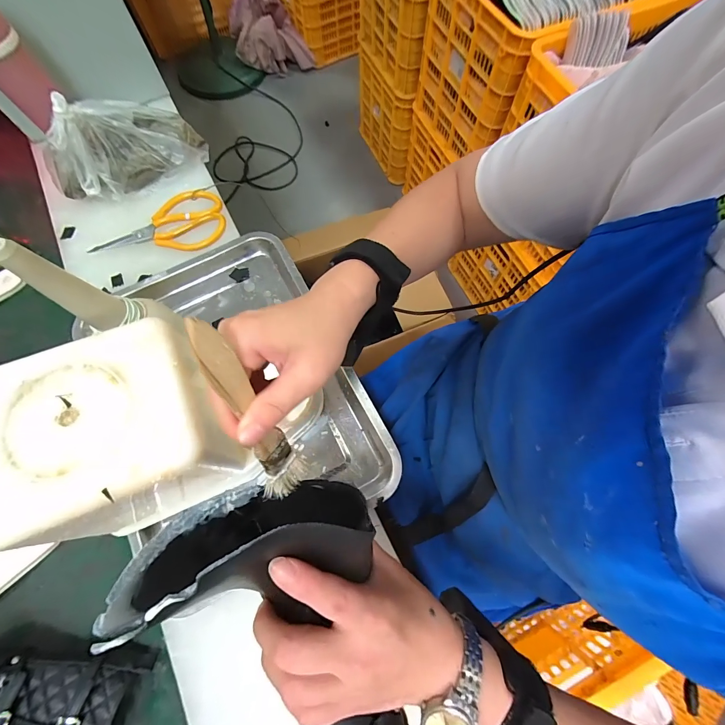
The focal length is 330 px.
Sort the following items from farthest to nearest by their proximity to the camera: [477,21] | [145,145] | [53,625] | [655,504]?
[477,21] > [145,145] > [53,625] > [655,504]

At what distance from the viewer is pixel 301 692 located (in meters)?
0.18

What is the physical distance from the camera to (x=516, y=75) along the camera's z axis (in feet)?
2.58

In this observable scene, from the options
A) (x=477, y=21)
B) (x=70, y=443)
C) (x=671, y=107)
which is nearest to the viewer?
(x=671, y=107)

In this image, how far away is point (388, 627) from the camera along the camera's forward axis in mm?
193

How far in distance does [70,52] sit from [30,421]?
69.1 centimetres

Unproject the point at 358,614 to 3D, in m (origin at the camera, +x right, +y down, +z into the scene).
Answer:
(-0.002, 0.140, 0.185)

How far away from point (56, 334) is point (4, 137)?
52.2cm

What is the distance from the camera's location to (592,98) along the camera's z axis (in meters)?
0.20

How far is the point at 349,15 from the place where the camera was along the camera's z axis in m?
1.84

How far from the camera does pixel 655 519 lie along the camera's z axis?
12.2 cm

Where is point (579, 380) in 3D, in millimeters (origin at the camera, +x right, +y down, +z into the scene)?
(118, 10, 181)

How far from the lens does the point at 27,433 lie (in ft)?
0.76

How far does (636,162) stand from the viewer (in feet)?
0.55

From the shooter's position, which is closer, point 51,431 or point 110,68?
point 51,431

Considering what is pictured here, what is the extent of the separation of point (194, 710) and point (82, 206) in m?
0.66

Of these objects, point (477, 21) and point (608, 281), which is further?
point (477, 21)

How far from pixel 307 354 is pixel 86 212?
548 mm

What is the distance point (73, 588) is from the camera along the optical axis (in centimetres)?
40.5

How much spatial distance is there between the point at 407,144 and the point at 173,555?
1.60 metres

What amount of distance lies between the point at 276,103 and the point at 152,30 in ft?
1.95

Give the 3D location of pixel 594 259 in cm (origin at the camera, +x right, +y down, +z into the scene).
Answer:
(13.1, -5.8, 18.9)

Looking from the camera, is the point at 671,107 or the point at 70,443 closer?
the point at 671,107
